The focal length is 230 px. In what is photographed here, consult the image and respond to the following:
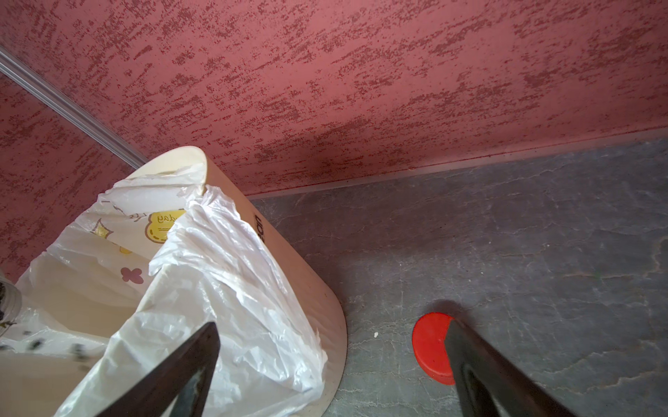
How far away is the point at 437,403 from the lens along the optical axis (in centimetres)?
26.9

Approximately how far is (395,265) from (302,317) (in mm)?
281

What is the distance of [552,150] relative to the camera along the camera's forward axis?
1.207ft

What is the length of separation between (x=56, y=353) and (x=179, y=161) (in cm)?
19.9

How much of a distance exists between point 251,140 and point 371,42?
33.1 centimetres

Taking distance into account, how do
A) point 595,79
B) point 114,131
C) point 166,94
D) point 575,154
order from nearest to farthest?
point 595,79, point 575,154, point 166,94, point 114,131

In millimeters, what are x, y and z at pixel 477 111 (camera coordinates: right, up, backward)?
(235, 138, -372)

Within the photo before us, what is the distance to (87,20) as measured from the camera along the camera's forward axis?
404 millimetres

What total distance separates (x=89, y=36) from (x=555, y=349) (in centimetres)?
82.7

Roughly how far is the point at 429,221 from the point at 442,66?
0.724ft

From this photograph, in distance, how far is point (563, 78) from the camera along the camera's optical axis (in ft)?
1.033

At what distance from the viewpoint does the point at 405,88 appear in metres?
0.371

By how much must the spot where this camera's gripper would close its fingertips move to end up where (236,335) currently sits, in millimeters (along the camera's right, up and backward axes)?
(-57, -23, -46)

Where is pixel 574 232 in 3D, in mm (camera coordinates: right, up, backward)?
(313, -34, -298)

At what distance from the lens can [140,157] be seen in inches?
27.83

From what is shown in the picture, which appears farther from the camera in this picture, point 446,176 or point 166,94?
point 166,94

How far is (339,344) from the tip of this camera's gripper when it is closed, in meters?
0.262

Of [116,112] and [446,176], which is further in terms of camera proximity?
[116,112]

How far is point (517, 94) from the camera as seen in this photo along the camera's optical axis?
0.342 metres

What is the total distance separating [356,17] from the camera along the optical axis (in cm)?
31.4

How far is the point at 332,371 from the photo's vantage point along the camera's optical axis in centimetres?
30.0

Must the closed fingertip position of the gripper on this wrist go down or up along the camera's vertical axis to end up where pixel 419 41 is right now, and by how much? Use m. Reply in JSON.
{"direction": "up", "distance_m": 0.257}

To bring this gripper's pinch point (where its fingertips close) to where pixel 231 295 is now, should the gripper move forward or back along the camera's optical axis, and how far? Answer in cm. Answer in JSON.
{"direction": "forward", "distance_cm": 4.4}

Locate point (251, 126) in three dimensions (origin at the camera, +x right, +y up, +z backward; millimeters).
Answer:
(-172, 159, -512)

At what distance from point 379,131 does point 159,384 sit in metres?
0.442

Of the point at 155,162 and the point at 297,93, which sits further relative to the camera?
the point at 297,93

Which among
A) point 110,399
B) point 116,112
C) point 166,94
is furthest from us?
point 116,112
